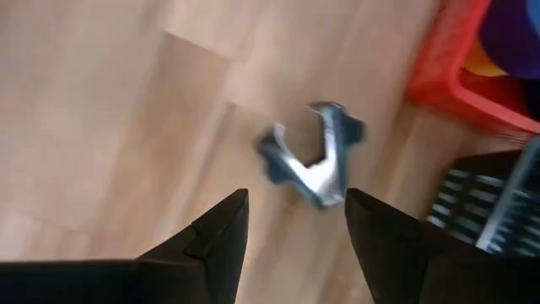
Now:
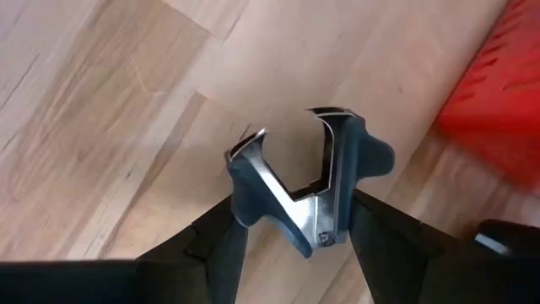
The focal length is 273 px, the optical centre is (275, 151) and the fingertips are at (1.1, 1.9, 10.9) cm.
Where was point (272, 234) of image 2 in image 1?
[296, 194]
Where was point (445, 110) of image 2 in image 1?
[410, 82]
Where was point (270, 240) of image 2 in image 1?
[296, 198]
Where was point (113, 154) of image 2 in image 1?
[179, 157]
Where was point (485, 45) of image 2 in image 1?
[432, 30]
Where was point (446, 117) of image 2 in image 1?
[411, 87]
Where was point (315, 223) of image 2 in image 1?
[324, 183]
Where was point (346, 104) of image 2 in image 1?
[336, 93]
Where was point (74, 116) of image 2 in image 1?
[151, 134]
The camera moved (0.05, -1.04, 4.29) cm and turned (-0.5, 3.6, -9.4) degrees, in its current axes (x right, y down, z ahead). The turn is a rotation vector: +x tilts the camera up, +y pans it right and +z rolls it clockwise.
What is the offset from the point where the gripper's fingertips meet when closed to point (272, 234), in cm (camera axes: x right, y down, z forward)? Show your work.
In image 1: (296, 194)
Lens distortion: small
Without the rotation = (296, 194) rotated by (0.5, -3.6, 9.4) degrees = (272, 193)
Disparity in y = 193 - 234 = -41 px
Pixels from centre = 193 - 151 = 42 px
Depth = (focal length · move down - pixels from centre · move ahead) / disparity = (273 · (-1.04) - 42 · 4.29) / (-41) = (-283.92 - 180.18) / (-41) = -464.1 / (-41) = 11.3 cm
Right of the camera = (x - centre x) · depth / focal length = (272 - 275) · 11.3 / 273 = -0.1 cm
Down from the camera = (y - centre y) · depth / focal length = (234 - 151) · 11.3 / 273 = 3.4 cm
Offset = (right, down, depth) - fingertips = (-0.1, 3.4, 11.3) - (1.1, 1.9, 10.9) = (-1.2, 1.5, 0.4) cm
Between the fingers? maybe
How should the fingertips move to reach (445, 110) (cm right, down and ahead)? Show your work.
In image 1: (410, 82)
Lens distortion: small
Without the rotation = (410, 82) rotated by (0.5, -3.6, 9.4) degrees = (399, 103)
Disparity in x = 399 - 445 = -46 px
Pixels from centre = 399 - 275 = 124 px
Depth = (focal length · move right - pixels from centre · move ahead) / disparity = (273 · 0.05 - 124 · 4.29) / (-46) = (13.65 - 531.96) / (-46) = -518.31 / (-46) = 11.3 cm
Right of the camera = (x - centre x) · depth / focal length = (445 - 275) · 11.3 / 273 = 7.0 cm
Down from the camera = (y - centre y) · depth / focal length = (110 - 151) · 11.3 / 273 = -1.7 cm
Offset = (right, down, depth) - fingertips = (7.0, -1.7, 11.3) - (1.1, 1.9, 10.9) = (5.9, -3.6, 0.4) cm
Between the fingers? no
